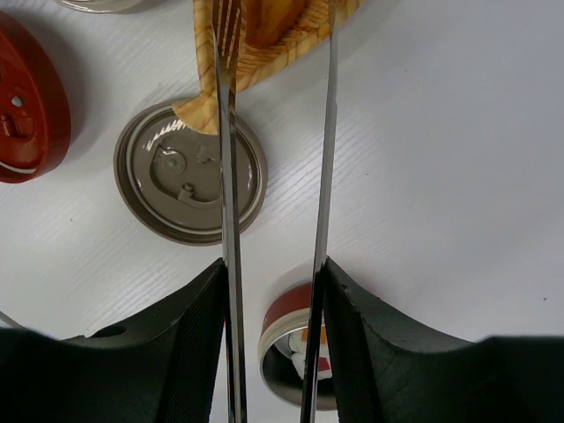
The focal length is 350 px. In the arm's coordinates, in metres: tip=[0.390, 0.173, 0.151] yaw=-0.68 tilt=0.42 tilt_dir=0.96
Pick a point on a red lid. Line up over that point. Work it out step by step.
Red lid: pixel (33, 105)
Spot straight below the gripper: (280, 164)
Error right in the image ≈ -0.167 m
Error up in the image ≈ 0.046 m
Image right, in the arm's axes = (cos(yaw), sin(yaw)) = (cos(-0.68), sin(-0.68)) = (0.778, -0.629)
Image up, in the arm's axes = (-sin(yaw), cos(yaw)) = (0.629, 0.778)
Move = error right × image right + error up × image up = -0.167 × (0.778, -0.629) + 0.046 × (0.629, 0.778) = (-0.101, 0.141) m
Goal = tip + move = (0.390, 0.173) + (-0.101, 0.141) = (0.289, 0.314) m
Length of the move = √((-0.101)² + 0.141²) = 0.173 m
Lined up before moving (within 0.02 m)? 0.173 ≥ 0.02, so no
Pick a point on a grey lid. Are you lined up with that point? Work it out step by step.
Grey lid: pixel (167, 163)
Spot straight below the gripper: (280, 164)
Error right in the image ≈ -0.088 m
Error up in the image ≈ 0.001 m
Image right, in the arm's axes = (cos(yaw), sin(yaw)) = (cos(-0.68), sin(-0.68)) = (0.778, -0.629)
Image up, in the arm's axes = (-sin(yaw), cos(yaw)) = (0.629, 0.778)
Move = error right × image right + error up × image up = -0.088 × (0.778, -0.629) + 0.001 × (0.629, 0.778) = (-0.068, 0.056) m
Goal = tip + move = (0.390, 0.173) + (-0.068, 0.056) = (0.322, 0.229) m
Length of the move = √((-0.068)² + 0.056²) = 0.088 m
Lined up (within 0.02 m)? 0.088 ≥ 0.02, so no
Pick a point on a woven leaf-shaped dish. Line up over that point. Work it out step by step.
Woven leaf-shaped dish: pixel (259, 63)
Spot straight below the gripper: (280, 164)
Error right in the image ≈ -0.013 m
Error up in the image ≈ 0.075 m
Image right, in the arm's axes = (cos(yaw), sin(yaw)) = (cos(-0.68), sin(-0.68)) = (0.778, -0.629)
Image up, in the arm's axes = (-sin(yaw), cos(yaw)) = (0.629, 0.778)
Move = error right × image right + error up × image up = -0.013 × (0.778, -0.629) + 0.075 × (0.629, 0.778) = (0.037, 0.067) m
Goal = tip + move = (0.390, 0.173) + (0.037, 0.067) = (0.427, 0.240) m
Length of the move = √(0.037² + 0.067²) = 0.077 m
Lined up before moving (within 0.02 m)? 0.077 ≥ 0.02, so no
